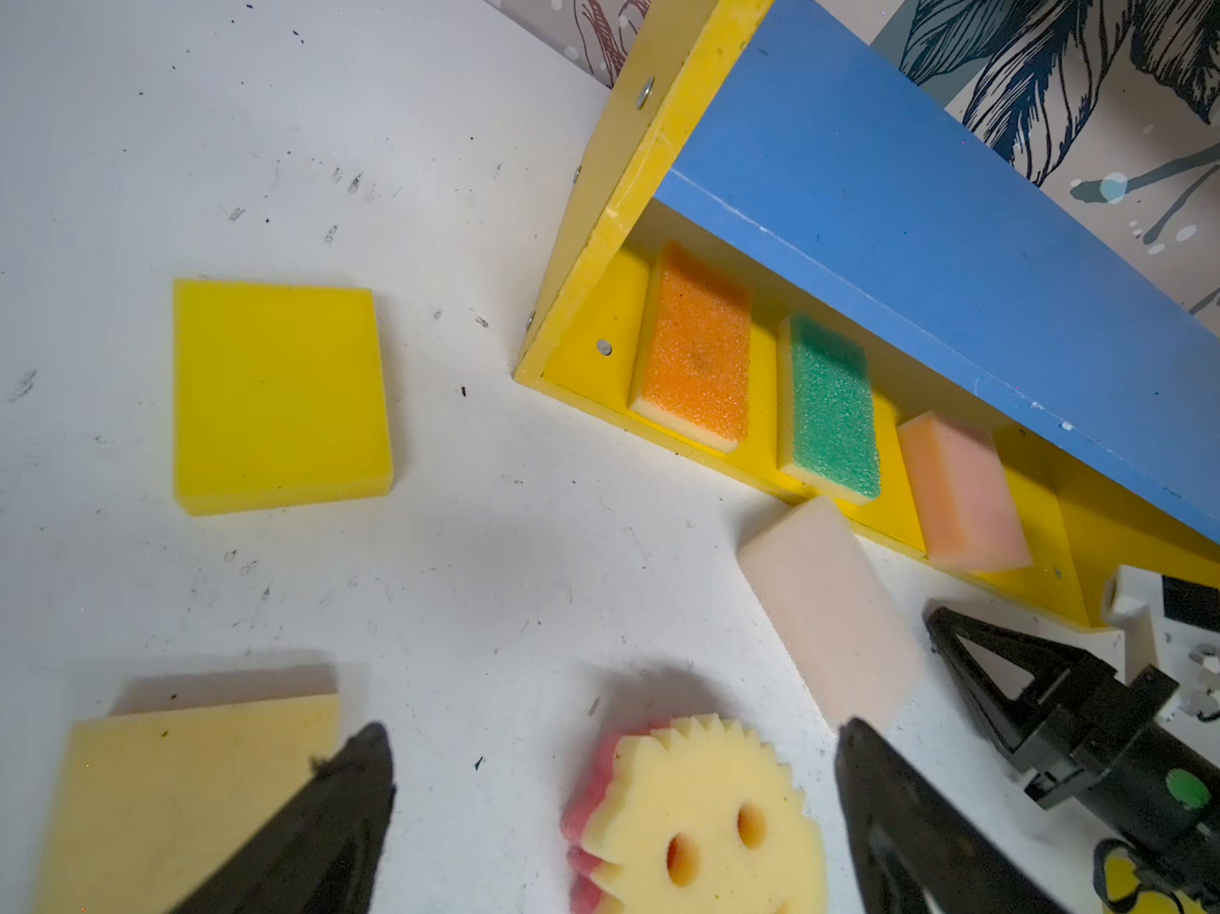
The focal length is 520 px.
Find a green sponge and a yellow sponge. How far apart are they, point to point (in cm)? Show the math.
Green sponge: pixel (831, 411), depth ≈ 34.3 cm
Yellow sponge: pixel (279, 392), depth ≈ 20.2 cm
Difference across the image ≈ 27.6 cm
Depth difference = 34.3 - 20.2 = 14.1 cm
Straight-line distance = √(difference across the image² + depth difference²) = √(27.6² + 14.1²) = 31.0 cm
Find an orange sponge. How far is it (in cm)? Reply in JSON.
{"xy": [697, 350], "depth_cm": 30.7}
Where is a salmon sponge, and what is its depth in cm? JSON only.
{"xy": [961, 491], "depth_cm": 36.2}
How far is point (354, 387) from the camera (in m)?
0.216
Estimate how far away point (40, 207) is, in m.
0.212
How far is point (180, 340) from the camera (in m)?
0.194
